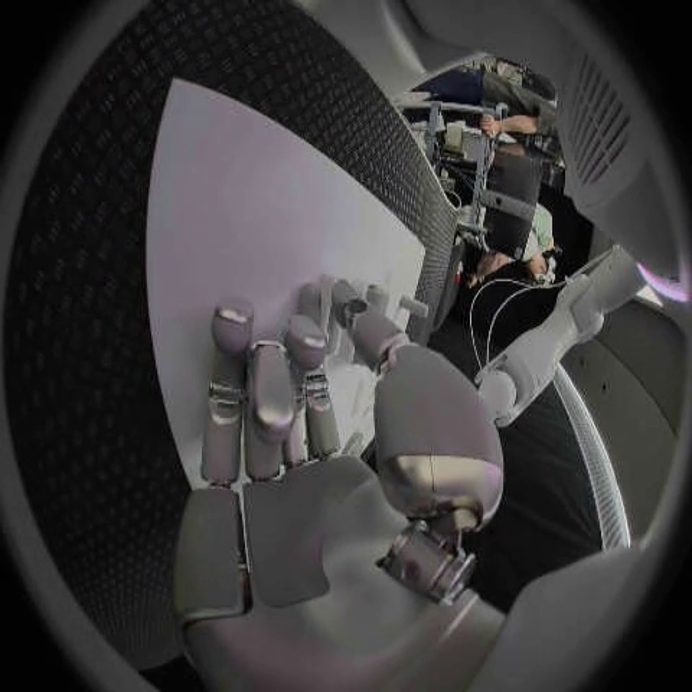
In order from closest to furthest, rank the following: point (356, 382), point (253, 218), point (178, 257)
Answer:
point (178, 257) → point (253, 218) → point (356, 382)

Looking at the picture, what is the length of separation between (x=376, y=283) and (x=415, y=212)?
5.33 inches

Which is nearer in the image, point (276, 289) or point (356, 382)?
point (276, 289)

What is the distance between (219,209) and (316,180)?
64 mm

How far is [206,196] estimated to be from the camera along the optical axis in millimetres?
65

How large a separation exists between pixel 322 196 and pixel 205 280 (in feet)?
0.279

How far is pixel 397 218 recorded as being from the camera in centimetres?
20.6

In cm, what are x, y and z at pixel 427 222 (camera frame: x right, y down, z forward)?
(16.0, -18.0, 30.9)

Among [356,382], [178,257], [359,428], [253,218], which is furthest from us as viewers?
[359,428]

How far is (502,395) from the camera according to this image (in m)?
0.288

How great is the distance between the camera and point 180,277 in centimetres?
6.7

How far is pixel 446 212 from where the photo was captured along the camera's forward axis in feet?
1.334

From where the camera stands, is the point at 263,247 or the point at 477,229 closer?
the point at 263,247

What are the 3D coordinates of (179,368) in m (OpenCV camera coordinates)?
(-0.082, 0.010, 0.078)

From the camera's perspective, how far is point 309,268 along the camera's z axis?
0.129 m

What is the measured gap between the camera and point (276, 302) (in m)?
0.116

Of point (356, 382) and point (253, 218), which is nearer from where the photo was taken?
point (253, 218)

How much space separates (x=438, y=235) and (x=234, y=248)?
464 mm

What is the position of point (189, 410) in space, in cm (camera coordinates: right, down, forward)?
(-8.6, 3.0, 8.7)

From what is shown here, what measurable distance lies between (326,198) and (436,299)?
0.568 metres

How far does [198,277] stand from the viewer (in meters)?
0.074

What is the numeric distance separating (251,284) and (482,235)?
125.4cm

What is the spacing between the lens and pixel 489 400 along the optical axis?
1.001ft
